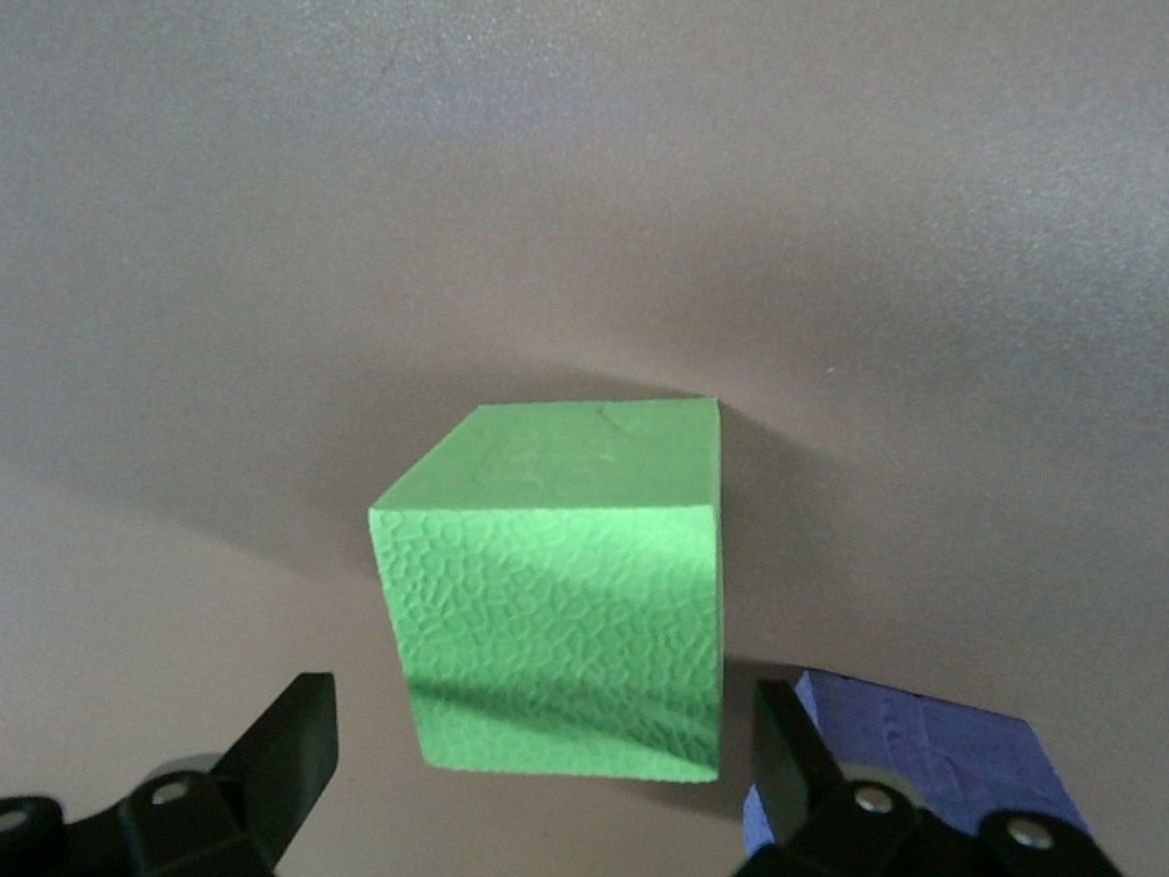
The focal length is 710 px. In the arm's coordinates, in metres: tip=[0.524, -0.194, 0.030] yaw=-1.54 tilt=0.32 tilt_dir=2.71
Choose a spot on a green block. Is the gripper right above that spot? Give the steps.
Green block: pixel (545, 547)
Spot straight below the gripper: (572, 618)
Gap right in the image: about 0.008 m (measured in the arm's xy plane; from this camera angle, the point appears left of the landing spot)
Gap up in the image: about 0.058 m
Image right, in the arm's axes = (cos(yaw), sin(yaw)) = (cos(-1.54), sin(-1.54)) = (0.031, -1.000)
Image up, in the arm's axes = (-sin(yaw), cos(yaw)) = (1.000, 0.031)
Move = gap right * image right + gap up * image up = 0.008 * (0.031, -1.000) + 0.058 * (1.000, 0.031) = (0.058, -0.006) m
New position = tip + move = (0.524, -0.194) + (0.058, -0.006) = (0.582, -0.200) m
Distance to move = sqrt(0.058^2 + (-0.006)^2) = 0.058 m
Lined up (within 0.02 m)? 0.058 >= 0.02, so no
